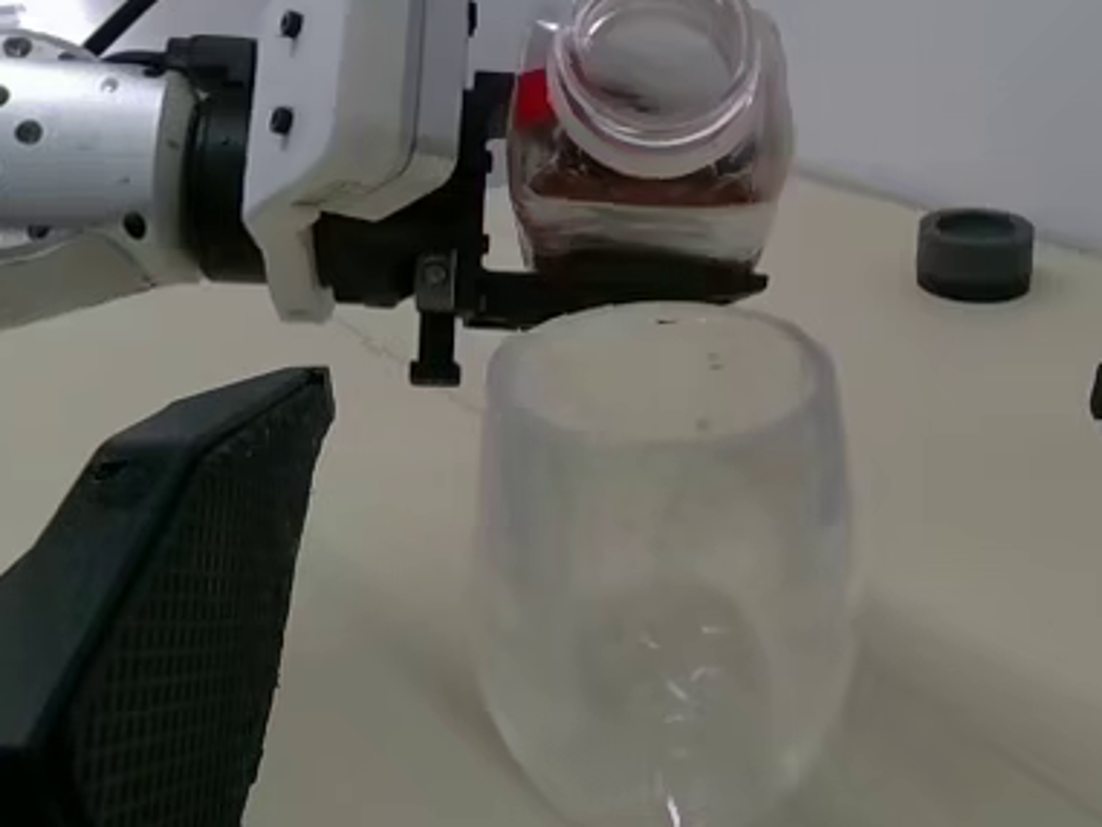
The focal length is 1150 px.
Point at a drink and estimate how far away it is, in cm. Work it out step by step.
Pixel: (643, 198)
Opposite edges: (513, 112), (791, 112)
Apparent size = 791 − 513 = 278 px
Physical size ≈ 5.5 cm
Depth = focal length × physical size ÷ apparent size = 1150 × 5.5 ÷ 278 = 22.8 cm
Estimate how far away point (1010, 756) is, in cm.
32.9
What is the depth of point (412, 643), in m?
0.392
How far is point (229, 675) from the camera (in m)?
0.077
